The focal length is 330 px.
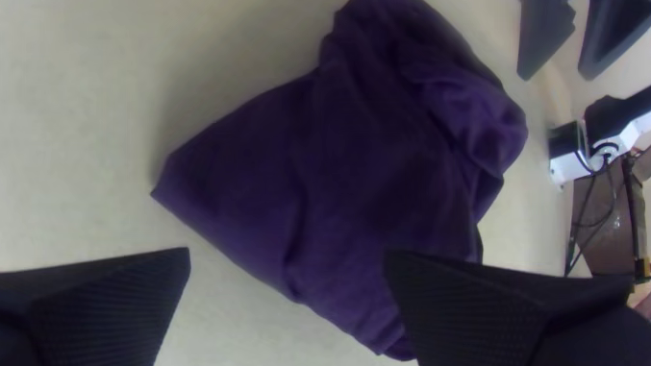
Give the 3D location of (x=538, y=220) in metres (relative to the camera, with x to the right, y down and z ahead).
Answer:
(0.284, 0.050, 0.371)

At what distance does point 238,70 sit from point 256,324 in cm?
17.1

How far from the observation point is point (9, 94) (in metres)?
0.136

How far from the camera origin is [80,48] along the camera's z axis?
166 millimetres

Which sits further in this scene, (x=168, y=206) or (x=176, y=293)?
(x=168, y=206)

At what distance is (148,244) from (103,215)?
0.032m

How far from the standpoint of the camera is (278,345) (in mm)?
192

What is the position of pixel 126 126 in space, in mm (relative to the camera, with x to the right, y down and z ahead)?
(-121, -35, 175)

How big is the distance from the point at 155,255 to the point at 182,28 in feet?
0.619

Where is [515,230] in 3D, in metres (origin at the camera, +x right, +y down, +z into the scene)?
(0.222, 0.055, 0.337)

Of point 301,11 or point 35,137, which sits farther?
point 301,11

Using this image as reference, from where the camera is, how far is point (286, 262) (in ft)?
0.564

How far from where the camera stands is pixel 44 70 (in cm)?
15.1

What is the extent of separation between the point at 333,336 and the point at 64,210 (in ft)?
0.624

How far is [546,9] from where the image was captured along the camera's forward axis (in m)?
0.194

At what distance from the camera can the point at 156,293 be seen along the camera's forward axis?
0.260 feet

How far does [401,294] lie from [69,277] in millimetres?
90

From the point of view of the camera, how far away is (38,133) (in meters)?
0.146

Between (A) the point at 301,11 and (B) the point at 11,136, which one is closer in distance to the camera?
(B) the point at 11,136

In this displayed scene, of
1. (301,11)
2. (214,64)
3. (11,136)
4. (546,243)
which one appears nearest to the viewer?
(11,136)

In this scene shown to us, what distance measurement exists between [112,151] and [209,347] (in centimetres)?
13.2

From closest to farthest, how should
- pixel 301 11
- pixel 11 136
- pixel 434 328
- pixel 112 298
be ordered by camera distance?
pixel 112 298, pixel 434 328, pixel 11 136, pixel 301 11

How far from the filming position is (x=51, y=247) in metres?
0.140
